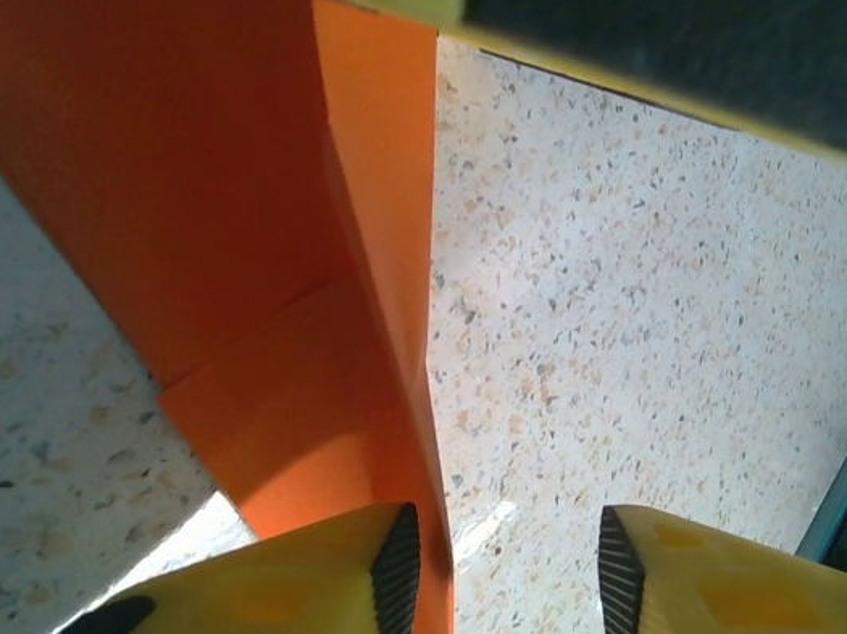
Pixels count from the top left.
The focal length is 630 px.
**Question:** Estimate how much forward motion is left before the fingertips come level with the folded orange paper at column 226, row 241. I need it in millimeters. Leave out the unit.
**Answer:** 20

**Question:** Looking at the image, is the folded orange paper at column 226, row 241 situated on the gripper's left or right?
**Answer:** left

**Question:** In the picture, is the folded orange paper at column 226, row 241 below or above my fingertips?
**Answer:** above

